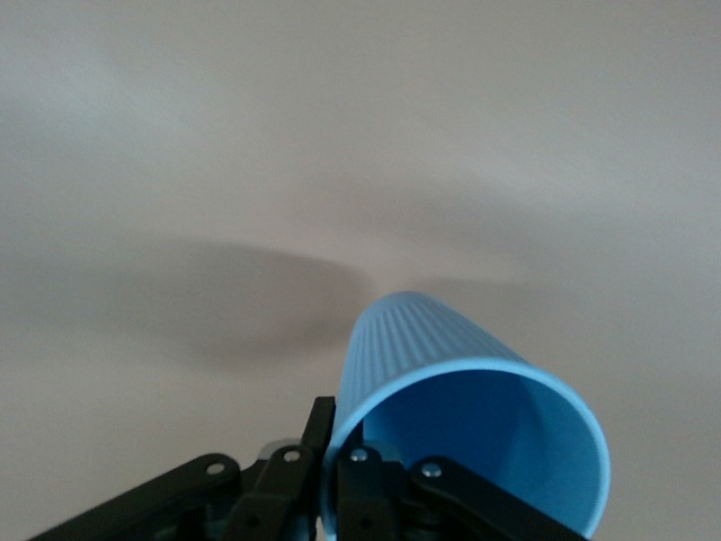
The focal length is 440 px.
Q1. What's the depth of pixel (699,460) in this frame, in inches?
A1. 13.2

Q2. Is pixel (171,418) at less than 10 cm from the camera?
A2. no

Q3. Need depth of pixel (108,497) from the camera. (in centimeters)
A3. 28.2

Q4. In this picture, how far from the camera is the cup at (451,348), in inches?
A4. 5.3

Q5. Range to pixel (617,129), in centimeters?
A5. 26.1

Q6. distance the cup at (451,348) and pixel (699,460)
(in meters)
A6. 0.332

